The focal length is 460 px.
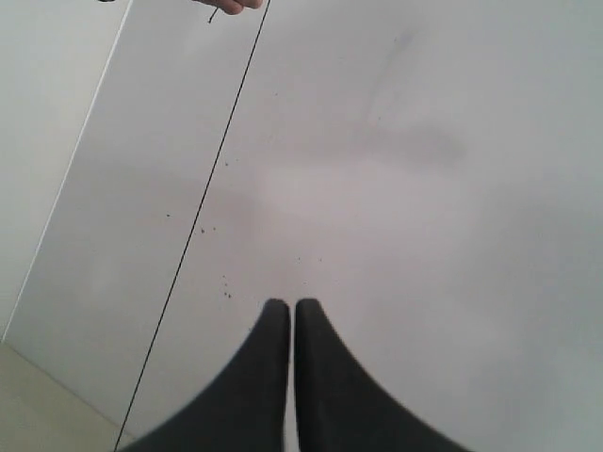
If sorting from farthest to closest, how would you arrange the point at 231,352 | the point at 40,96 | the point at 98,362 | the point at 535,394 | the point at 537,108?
the point at 40,96 → the point at 98,362 → the point at 231,352 → the point at 537,108 → the point at 535,394

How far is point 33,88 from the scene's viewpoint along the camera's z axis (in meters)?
1.09

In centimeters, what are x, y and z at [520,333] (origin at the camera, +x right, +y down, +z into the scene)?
(30.6, 17.7, 65.0)

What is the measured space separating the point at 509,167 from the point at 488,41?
21.8cm

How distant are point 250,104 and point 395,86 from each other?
300 millimetres

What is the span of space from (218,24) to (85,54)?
1.230ft

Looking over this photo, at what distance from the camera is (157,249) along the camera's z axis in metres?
0.97

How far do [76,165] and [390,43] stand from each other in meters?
0.79

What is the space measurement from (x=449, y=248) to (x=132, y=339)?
2.120 ft

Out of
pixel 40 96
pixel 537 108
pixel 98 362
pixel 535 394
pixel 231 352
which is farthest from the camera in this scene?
pixel 40 96

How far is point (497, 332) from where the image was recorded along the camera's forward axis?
0.66 metres

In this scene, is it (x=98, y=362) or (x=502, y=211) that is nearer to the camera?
(x=502, y=211)

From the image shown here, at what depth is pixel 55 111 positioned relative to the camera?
1.14m

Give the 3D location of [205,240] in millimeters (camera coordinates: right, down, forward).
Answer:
(-187, 67, 921)

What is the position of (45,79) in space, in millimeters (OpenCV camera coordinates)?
(-601, -301, 1108)

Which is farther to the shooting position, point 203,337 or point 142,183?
point 142,183

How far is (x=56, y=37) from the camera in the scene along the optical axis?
3.632 feet

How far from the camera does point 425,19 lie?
0.82m

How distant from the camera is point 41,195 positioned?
1.14 meters

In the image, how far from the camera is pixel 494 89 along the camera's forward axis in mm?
745

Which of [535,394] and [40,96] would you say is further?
[40,96]

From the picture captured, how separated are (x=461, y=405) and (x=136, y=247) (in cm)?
69.7

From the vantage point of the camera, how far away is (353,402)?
0.235 ft
